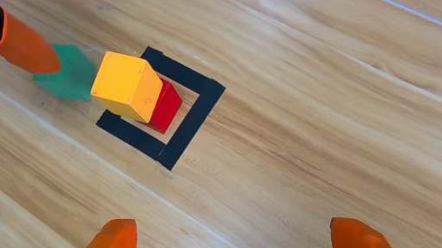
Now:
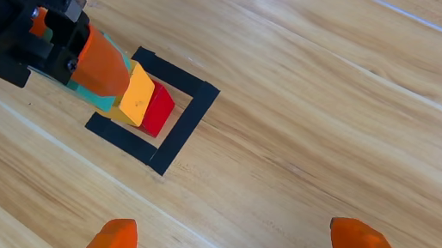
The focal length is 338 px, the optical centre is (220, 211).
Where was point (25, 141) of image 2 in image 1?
[39, 139]
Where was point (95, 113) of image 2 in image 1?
[106, 111]
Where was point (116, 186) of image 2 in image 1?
[126, 181]
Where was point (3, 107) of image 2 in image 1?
[17, 107]
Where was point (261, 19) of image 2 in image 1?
[265, 17]
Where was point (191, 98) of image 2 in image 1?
[197, 95]
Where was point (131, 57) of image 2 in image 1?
[140, 57]
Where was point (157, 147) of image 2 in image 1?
[166, 142]
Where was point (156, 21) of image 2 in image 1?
[163, 21]
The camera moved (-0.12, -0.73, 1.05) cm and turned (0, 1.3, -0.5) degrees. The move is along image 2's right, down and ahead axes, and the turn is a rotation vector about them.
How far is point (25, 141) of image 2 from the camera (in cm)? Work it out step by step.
Match in image 1: (39, 139)
Lens distortion: small
Corrected for the turn = (39, 139) rotated by (0, -1.3, 0.5) degrees = (30, 136)
Parallax in x = 30 - 25 = 5 px, too small to triangulate
Depth ≈ 35.5 cm
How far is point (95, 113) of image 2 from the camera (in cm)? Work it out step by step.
Match in image 1: (106, 111)
Lens distortion: small
Corrected for the turn = (106, 111) rotated by (0, -1.3, 0.5) degrees = (98, 109)
Parallax in y = 109 - 113 = -4 px, too small to triangulate
Depth ≈ 34.8 cm
